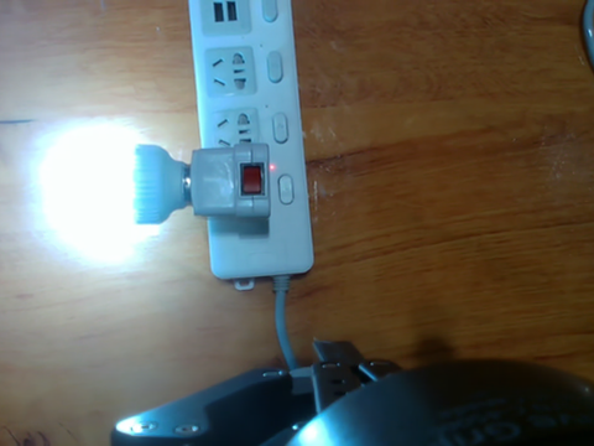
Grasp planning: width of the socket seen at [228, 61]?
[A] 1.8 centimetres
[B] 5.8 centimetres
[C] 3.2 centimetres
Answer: C
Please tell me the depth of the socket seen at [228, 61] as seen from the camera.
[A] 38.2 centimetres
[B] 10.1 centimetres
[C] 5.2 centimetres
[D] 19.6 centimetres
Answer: A
